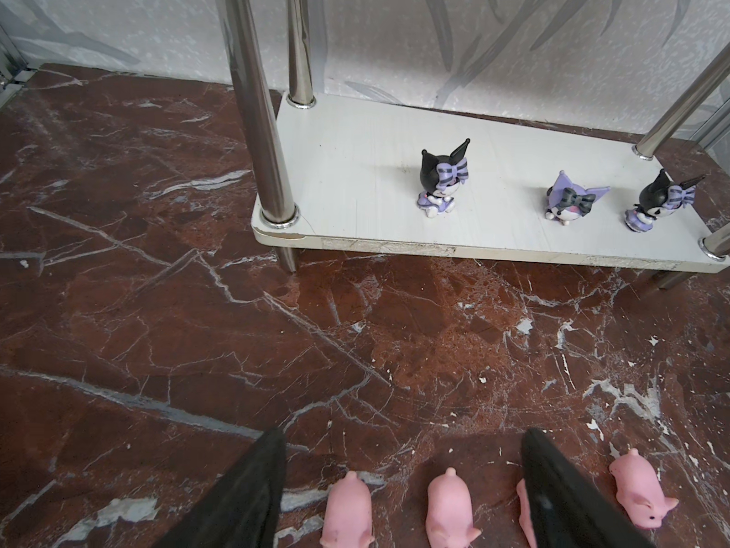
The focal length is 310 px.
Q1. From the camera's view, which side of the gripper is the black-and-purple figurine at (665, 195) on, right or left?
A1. right

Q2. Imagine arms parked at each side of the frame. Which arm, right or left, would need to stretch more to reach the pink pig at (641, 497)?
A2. left

